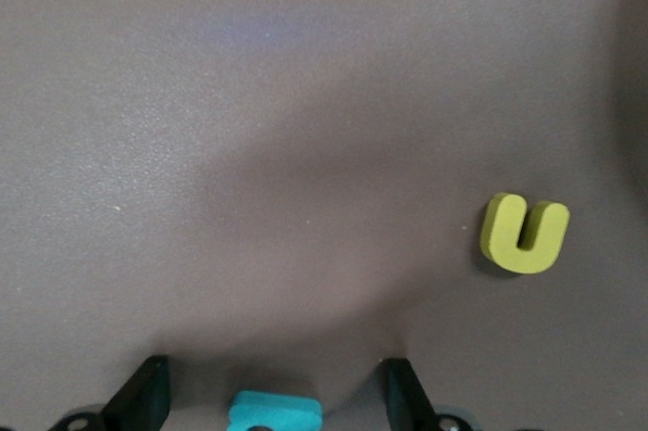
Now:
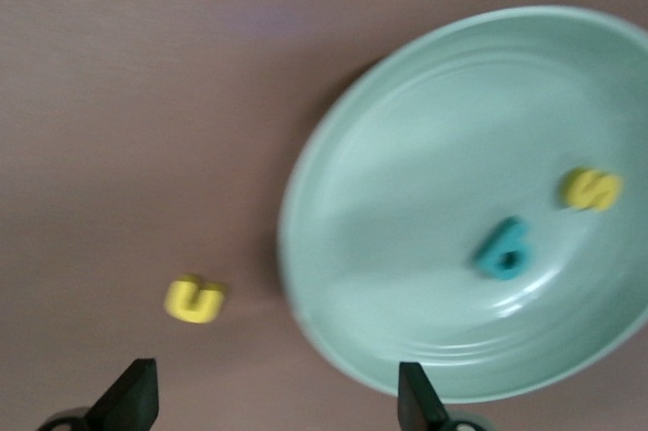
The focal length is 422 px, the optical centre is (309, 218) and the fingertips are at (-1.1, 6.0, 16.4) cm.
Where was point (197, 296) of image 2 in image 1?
[529, 221]
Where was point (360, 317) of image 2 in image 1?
out of view
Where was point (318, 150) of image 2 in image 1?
out of view
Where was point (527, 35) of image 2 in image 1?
out of view
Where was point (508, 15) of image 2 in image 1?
out of view
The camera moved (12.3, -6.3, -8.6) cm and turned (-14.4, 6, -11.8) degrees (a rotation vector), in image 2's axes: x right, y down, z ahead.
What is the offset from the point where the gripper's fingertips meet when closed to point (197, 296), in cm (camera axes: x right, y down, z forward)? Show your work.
Match in image 1: (529, 221)
Lens distortion: small
With the camera's turn undone = (529, 221) rotated by (14.4, -6, 11.8) degrees = (484, 156)
Parallax in x = 484 - 197 = 287 px
Pixels from centre = 484 - 309 = 175 px
Depth = (focal length × move right - pixels from centre × move ahead) / parallax = (422 × 12.3 - 175 × (-8.6)) / 287 = (5190.6 - (-1505)) / 287 = 6695.6 / 287 = 23.3 cm
Right of the camera = (x - centre x) × depth / focal length = (197 - 309) × 23.3 / 422 = -6.2 cm
Down from the camera = (y - centre y) × depth / focal length = (296 - 218) × 23.3 / 422 = 4.3 cm
From the fingertips = (right, down, depth) - fingertips = (-6.2, 4.3, 23.3) - (-1.1, 6.0, 16.4) = (-5.1, -1.7, 6.9) cm
Would the fingertips close on that exact spot? no
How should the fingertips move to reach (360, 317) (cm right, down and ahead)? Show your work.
Match in image 1: out of view, so can't triangulate
Estimated depth ≈ 22.8 cm
Right of the camera = (x - centre x) × depth / focal length = (360 - 309) × 22.8 / 422 = 2.8 cm
Down from the camera = (y - centre y) × depth / focal length = (317 - 218) × 22.8 / 422 = 5.3 cm
From the fingertips = (right, down, depth) - fingertips = (2.8, 5.3, 22.8) - (-1.1, 6.0, 16.4) = (3.9, -0.7, 6.4) cm
Would the fingertips close on that exact spot? no
